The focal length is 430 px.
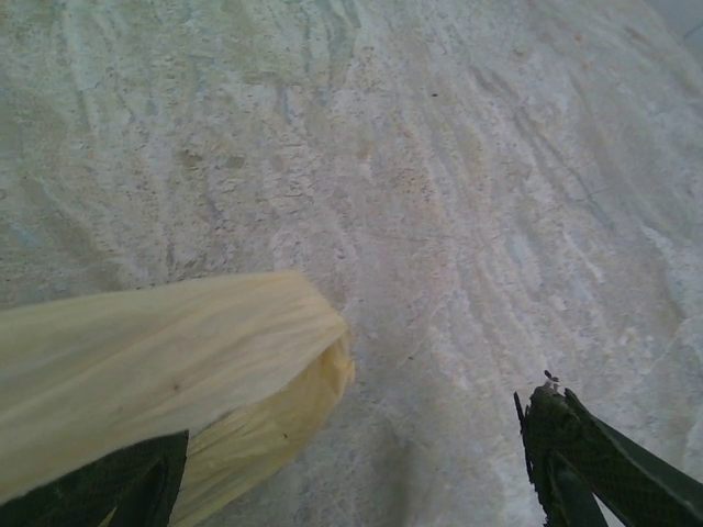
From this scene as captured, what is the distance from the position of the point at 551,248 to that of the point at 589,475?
0.12 metres

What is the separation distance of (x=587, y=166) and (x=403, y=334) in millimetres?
139

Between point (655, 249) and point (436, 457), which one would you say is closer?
point (436, 457)

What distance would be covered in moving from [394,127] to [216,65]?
6.8cm

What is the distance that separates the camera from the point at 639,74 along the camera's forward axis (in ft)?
0.88

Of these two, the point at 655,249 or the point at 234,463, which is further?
the point at 655,249

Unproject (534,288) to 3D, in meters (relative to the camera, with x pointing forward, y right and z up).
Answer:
(0.158, 0.068, -0.008)

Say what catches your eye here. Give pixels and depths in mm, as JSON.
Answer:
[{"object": "plastic bag", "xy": [187, 362], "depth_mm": 97}]

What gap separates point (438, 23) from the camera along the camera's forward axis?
0.21 m

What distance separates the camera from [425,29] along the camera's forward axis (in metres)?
0.20

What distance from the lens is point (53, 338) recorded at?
91 millimetres

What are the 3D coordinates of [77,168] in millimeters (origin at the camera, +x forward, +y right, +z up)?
(115, -74, 26)

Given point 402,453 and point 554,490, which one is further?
point 402,453

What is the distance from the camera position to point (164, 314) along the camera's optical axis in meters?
0.10

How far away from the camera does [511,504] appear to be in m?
0.12

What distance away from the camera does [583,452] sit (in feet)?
0.24

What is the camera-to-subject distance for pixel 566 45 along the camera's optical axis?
24.7 cm

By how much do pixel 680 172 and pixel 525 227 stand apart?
0.440 ft
